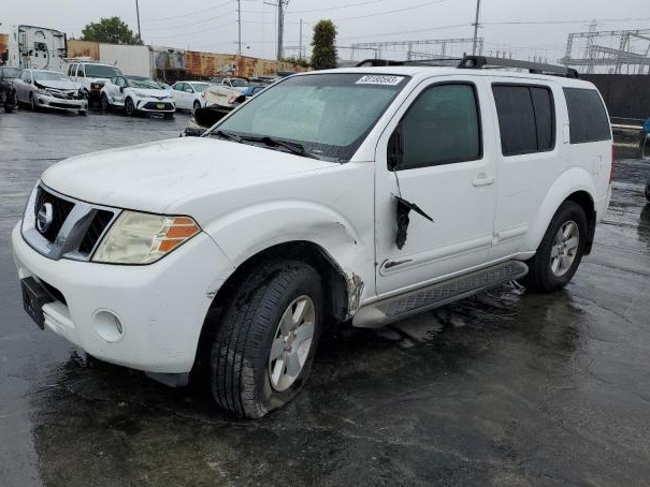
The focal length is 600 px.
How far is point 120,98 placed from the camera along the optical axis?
80.1 feet

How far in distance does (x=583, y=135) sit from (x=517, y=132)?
3.65 ft

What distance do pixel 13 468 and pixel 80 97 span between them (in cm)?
2238

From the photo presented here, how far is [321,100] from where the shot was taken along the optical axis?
12.8 ft

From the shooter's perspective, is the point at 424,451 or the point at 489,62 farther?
the point at 489,62

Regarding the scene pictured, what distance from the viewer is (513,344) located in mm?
4286

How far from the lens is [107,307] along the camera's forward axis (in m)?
2.56

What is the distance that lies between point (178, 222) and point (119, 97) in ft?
78.5

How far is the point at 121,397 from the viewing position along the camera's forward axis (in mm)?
3243

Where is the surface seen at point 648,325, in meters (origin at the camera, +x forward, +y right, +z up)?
(4.77, 2.55, -0.65)

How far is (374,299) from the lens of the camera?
3559 mm

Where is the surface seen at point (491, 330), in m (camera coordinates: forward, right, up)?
(4.51, 1.24, -0.65)

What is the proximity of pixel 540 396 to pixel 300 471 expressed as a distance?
1.61m

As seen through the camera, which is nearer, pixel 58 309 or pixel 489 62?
pixel 58 309

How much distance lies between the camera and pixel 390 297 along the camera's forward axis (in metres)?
3.68

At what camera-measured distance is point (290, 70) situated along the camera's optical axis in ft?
151

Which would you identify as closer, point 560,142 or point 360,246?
point 360,246

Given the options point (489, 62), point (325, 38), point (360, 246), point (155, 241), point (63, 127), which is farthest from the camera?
point (325, 38)

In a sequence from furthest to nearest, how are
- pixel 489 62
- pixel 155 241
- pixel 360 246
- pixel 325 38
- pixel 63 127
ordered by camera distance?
pixel 325 38, pixel 63 127, pixel 489 62, pixel 360 246, pixel 155 241

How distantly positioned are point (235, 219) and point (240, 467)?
1.12 m

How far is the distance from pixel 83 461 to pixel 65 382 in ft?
2.59

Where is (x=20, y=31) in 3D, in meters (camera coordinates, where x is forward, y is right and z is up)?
(27.07, -13.72, 9.58)

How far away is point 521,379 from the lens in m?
3.76
